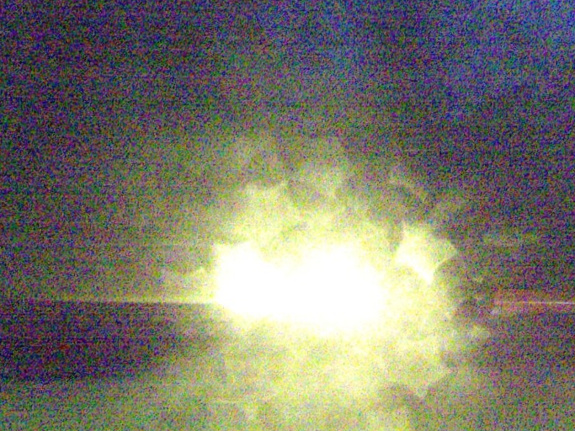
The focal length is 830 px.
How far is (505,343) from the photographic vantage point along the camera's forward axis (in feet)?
28.7

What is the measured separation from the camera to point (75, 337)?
8263 mm

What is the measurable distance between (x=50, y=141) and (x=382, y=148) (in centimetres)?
2678

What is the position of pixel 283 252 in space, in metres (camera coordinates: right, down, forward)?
(-0.17, 2.00, 45.43)

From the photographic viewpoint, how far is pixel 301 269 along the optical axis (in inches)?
1619

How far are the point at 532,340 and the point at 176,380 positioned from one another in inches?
187

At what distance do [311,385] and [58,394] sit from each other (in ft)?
6.82

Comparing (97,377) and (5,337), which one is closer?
(97,377)

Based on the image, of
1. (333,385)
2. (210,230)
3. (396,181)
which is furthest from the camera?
(396,181)

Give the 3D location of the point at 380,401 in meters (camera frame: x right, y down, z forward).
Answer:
(0.85, 1.61, 7.32)

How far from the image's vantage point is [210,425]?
6588 millimetres

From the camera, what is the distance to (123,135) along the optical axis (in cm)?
3926

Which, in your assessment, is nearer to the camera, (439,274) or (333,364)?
(333,364)

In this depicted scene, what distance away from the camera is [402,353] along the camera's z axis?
8214mm

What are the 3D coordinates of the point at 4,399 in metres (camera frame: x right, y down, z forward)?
(-1.99, 1.26, 5.99)

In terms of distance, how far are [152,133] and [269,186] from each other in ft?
57.0

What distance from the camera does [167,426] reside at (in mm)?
6431

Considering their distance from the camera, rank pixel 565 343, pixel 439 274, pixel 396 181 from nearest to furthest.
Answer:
pixel 565 343, pixel 439 274, pixel 396 181

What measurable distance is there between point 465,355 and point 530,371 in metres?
0.70

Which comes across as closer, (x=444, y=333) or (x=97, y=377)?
(x=97, y=377)

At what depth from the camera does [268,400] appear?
6849mm

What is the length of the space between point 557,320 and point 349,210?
3912cm

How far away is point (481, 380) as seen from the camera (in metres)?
7.92
